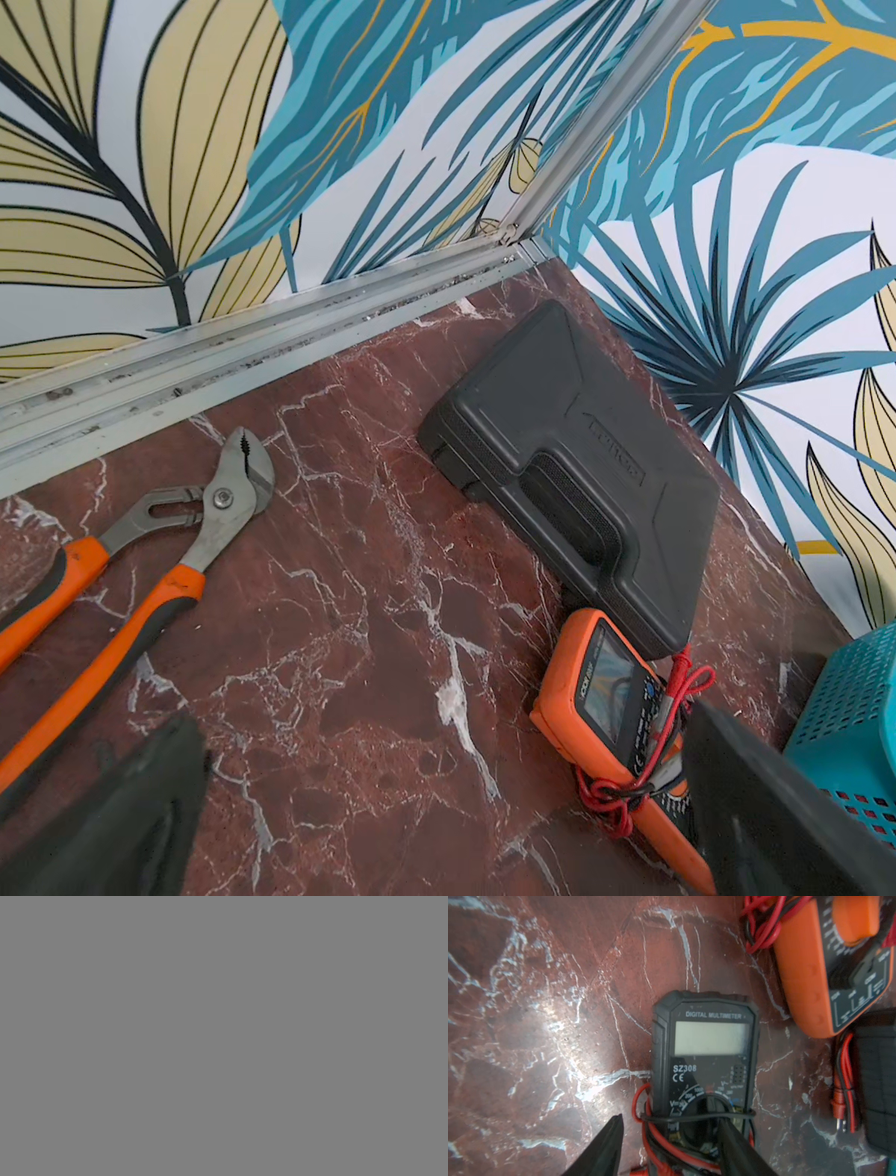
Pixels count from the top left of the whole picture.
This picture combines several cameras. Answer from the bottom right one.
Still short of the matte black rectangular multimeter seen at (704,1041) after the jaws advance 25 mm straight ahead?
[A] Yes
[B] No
B
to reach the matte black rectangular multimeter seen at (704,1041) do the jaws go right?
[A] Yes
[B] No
A
